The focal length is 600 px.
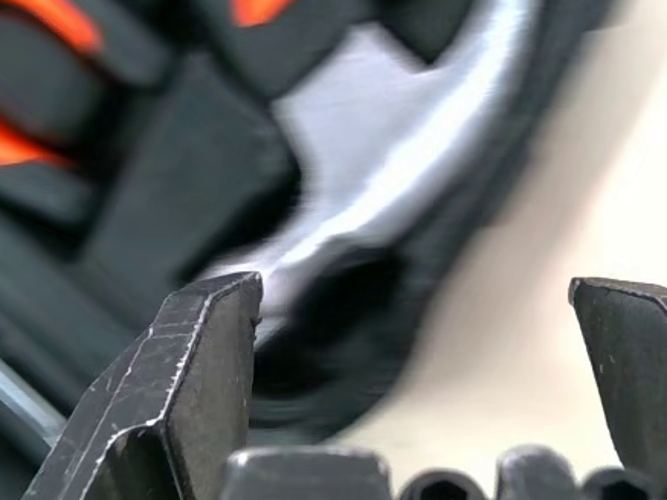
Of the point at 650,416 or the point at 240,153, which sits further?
the point at 240,153

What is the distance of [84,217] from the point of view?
0.139 metres

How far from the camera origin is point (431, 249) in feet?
0.350

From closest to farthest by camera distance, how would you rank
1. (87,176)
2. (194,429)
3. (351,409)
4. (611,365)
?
1. (194,429)
2. (611,365)
3. (351,409)
4. (87,176)

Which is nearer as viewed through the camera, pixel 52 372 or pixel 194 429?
pixel 194 429

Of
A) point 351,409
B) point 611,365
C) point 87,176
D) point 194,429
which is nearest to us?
point 194,429

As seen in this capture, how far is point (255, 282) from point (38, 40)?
7.9cm

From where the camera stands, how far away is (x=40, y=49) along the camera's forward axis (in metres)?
0.139

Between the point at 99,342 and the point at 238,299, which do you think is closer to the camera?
the point at 238,299

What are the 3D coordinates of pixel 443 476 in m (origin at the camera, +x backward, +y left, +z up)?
(-0.054, -0.010, -0.021)

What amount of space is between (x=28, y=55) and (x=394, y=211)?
0.092 metres

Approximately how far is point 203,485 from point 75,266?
83mm

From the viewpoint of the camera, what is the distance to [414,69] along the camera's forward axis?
11.1 centimetres

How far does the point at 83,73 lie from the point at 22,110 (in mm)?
21

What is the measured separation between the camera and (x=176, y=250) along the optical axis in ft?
0.427

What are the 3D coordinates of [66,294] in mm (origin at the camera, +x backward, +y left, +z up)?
(-133, 57, -10)

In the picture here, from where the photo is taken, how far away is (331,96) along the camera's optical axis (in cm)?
11.3

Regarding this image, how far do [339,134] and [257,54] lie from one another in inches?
0.92

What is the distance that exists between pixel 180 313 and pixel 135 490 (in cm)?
2.5

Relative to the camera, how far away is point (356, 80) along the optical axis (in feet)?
0.368

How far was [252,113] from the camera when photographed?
11.6 centimetres

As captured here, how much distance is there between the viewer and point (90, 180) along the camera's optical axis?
14.1 centimetres

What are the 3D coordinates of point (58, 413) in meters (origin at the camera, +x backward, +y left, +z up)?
(-0.130, 0.058, -0.035)
